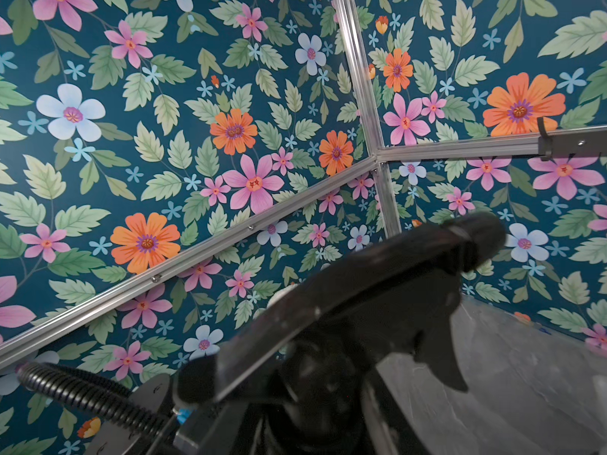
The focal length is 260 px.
Q: I need to know: is the surface at (260, 202) over 30 centimeters from the camera?
A: yes
Q: in the picture how much farther away the surface at (389, 122) is than the surface at (119, 366)
Measure in cm. Just the number.
A: 17
Q: Need depth of the surface at (3, 278) from the camera. Measure in cm. Just the number.
A: 42
Q: In this picture, how far from the camera is the surface at (599, 83), in cm? Just the number.
A: 36
Q: Check: the surface at (285, 273) nearer than 110 centimeters to camera?
A: yes
